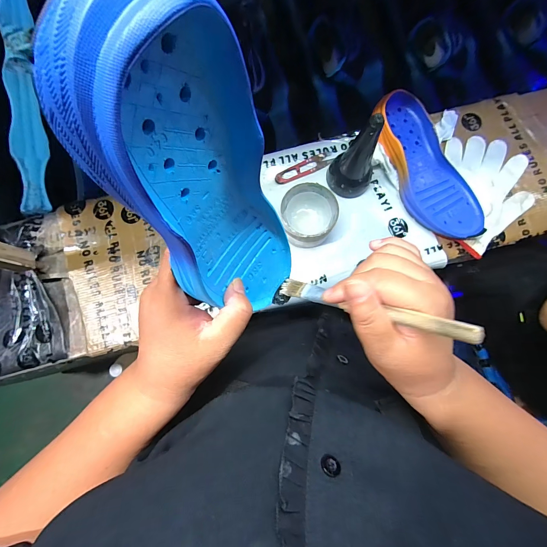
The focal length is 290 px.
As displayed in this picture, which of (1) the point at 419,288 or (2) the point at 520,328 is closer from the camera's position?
(1) the point at 419,288

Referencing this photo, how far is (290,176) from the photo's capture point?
48.0cm

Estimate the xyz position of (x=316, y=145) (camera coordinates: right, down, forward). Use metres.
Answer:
(0.072, -0.214, 0.491)

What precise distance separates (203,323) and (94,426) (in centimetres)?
11.6

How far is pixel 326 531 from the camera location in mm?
151

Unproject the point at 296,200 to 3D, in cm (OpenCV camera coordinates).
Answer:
(3.5, -11.0, 44.2)

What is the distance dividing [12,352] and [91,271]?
0.521ft

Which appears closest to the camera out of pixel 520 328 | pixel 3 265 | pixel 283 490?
pixel 283 490

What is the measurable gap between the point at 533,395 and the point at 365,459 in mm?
645

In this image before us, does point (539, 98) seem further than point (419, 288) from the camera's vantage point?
Yes

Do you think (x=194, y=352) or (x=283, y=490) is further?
(x=194, y=352)

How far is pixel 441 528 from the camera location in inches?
6.03

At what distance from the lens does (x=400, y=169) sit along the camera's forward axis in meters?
0.449

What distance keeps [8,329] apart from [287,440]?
1.586ft

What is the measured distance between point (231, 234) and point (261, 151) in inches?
2.74

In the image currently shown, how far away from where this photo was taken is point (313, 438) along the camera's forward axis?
0.601 feet

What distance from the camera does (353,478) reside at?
6.77 inches

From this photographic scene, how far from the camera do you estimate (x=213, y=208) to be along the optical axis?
0.176 metres

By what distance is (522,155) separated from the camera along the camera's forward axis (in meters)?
0.485

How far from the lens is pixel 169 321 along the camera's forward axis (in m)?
0.203

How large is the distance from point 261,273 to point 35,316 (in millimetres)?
398

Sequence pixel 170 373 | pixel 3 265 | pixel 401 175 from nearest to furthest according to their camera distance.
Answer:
pixel 170 373 → pixel 3 265 → pixel 401 175

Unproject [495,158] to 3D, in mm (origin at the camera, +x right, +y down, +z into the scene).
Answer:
(366, -190, 484)
